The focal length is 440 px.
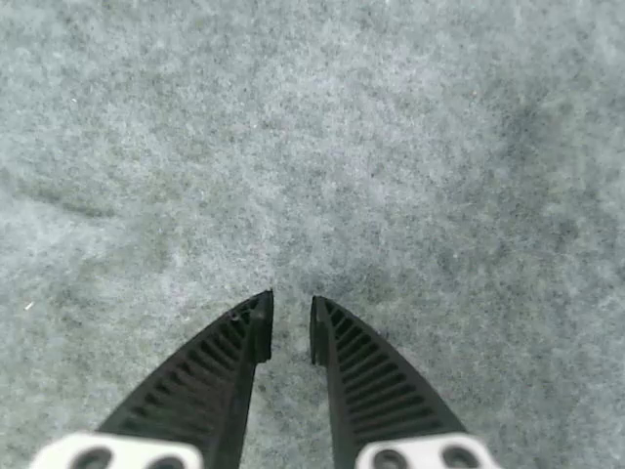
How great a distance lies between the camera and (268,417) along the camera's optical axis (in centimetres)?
13.6

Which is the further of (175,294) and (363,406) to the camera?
(175,294)

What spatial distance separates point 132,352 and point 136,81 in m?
0.088

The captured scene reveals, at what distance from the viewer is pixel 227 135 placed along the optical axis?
145 millimetres

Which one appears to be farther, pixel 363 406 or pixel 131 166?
pixel 131 166

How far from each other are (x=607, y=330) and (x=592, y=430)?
3.1cm

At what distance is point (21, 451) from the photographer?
13.4cm

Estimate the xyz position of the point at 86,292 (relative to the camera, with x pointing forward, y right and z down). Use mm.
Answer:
(139, -74, 18)

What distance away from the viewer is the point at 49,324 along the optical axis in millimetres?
138

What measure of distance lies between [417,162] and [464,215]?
23 mm

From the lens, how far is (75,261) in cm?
14.0

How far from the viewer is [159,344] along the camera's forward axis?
13.8 centimetres

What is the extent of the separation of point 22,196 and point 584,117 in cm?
18.5

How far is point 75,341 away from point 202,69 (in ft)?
0.316

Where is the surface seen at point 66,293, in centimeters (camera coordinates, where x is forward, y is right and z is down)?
(13.9, -8.0, 1.8)

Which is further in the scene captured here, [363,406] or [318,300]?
[318,300]

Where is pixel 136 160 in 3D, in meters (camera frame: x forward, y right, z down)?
(0.144, -0.060, -0.024)

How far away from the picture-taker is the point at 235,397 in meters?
0.091

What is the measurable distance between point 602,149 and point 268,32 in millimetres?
117

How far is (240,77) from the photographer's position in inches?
5.79

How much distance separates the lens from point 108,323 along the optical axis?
139 millimetres
